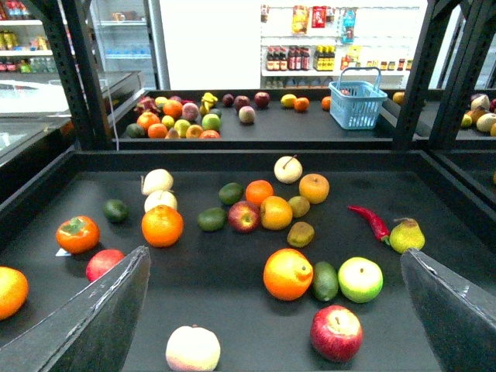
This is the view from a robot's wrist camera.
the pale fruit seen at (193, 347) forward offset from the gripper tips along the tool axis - 19.9 cm
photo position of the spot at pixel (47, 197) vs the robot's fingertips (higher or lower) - higher
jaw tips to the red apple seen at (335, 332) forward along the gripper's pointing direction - 22.1 cm
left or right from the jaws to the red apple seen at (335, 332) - right
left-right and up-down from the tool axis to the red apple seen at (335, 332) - right: 12.5 cm / down: 35.5 cm
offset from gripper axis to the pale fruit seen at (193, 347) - left: 9.0 cm / down: 35.9 cm
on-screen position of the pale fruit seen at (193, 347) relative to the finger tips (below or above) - below
